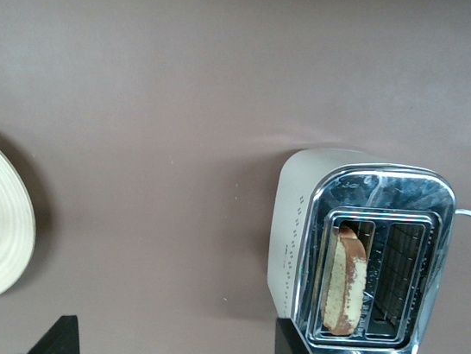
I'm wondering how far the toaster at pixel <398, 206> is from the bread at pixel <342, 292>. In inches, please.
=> 4.1 in
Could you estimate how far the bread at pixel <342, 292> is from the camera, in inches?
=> 13.3 in
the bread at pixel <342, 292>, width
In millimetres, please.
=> 38 mm
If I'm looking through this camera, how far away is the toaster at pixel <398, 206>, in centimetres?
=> 33.5 cm
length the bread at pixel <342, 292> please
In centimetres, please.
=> 11.3 cm
